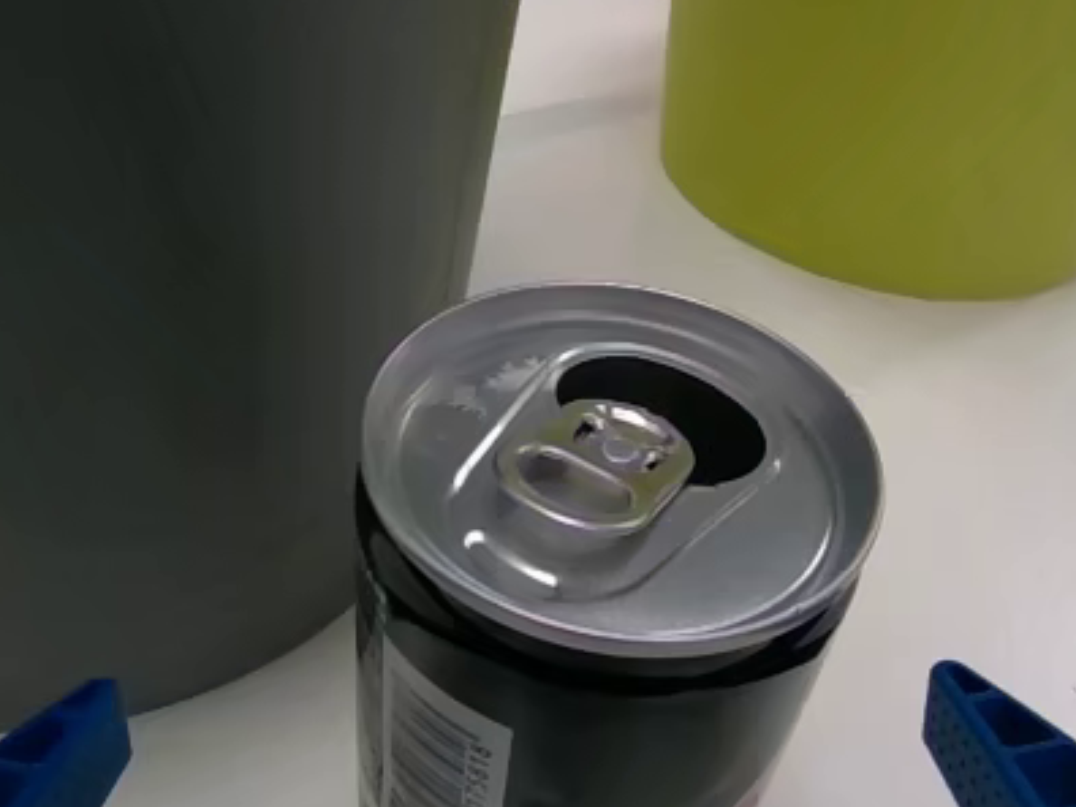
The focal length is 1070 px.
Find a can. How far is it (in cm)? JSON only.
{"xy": [593, 593], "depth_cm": 9.3}
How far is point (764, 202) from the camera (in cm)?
32.4
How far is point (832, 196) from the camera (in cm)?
31.0
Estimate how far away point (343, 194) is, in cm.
14.4
